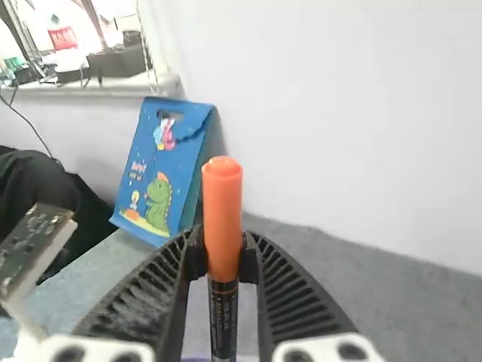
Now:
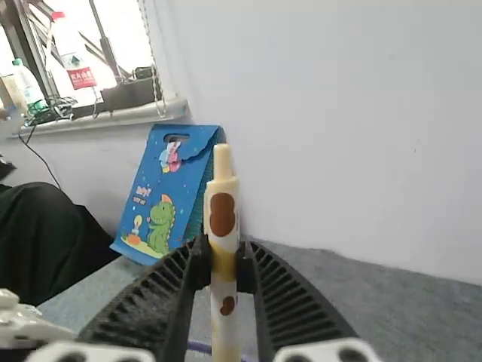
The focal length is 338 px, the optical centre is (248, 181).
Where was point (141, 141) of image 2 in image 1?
[132, 111]
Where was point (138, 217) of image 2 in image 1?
[136, 193]
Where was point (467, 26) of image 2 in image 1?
[459, 38]
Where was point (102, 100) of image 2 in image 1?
[88, 65]
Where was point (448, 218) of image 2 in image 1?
[425, 209]
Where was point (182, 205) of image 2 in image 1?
[179, 185]
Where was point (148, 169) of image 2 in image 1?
[142, 145]
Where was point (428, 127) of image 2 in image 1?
[414, 128]
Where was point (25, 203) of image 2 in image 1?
[19, 174]
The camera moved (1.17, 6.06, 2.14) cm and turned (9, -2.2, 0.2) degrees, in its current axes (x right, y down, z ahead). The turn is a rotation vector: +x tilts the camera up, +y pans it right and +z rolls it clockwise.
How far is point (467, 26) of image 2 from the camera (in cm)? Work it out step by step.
Same point in image 1: (459, 38)
Lens distortion: small
Corrected for the turn = (459, 38) rotated by (-9, 2.2, -0.2) degrees = (465, 94)
Parallax in y = 94 - 26 = 68 px
Pixels from centre = 94 - 181 = -87 px
Depth = (focal length · move down - pixels from centre · move ahead) / parallax = (338 · 6.06 - (-87) · 2.14) / 68 = (2048.28 - (-186.18)) / 68 = 2234.46 / 68 = 32.9 cm
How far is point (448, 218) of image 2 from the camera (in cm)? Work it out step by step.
Same point in image 1: (425, 209)
Lens distortion: small
Corrected for the turn = (425, 209) rotated by (-9, 2.2, -0.2) degrees = (447, 264)
Parallax in y = 264 - 218 = 46 px
Pixels from centre = 264 - 181 = 83 px
Depth = (focal length · move down - pixels from centre · move ahead) / parallax = (338 · 6.06 - 83 · 2.14) / 46 = (2048.28 - 177.62) / 46 = 1870.66 / 46 = 40.7 cm
